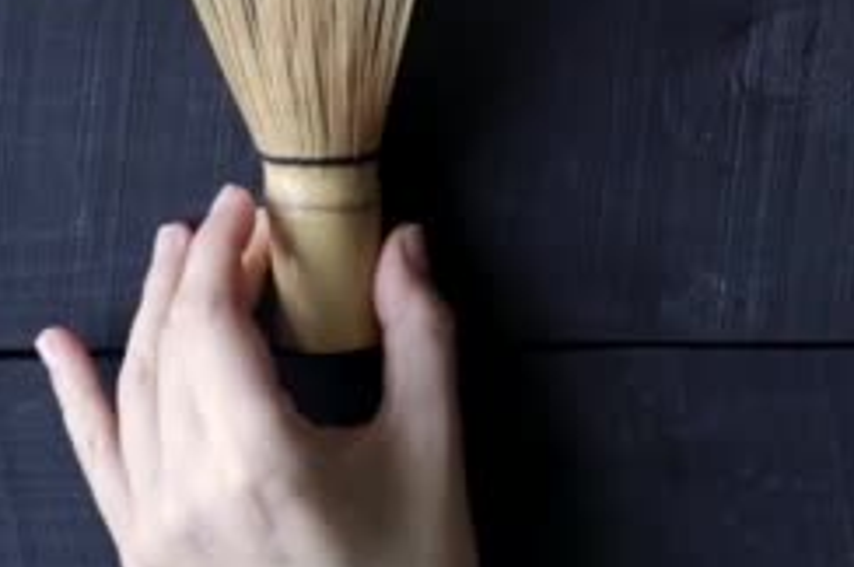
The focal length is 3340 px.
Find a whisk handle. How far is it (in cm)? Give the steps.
Position in the image: (323, 253)
Endpoints: (316, 166), (330, 351)
Size in the image = √((330 − 316)² + (351 − 166)²) = 186 px
Real size ≈ 4.5 cm
Depth = focal length × real size / size in the image = 3340 × 4.5 / 186 = 80.8 cm
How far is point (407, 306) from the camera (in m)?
0.81
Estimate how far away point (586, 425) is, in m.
0.84
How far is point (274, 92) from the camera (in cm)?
79.7
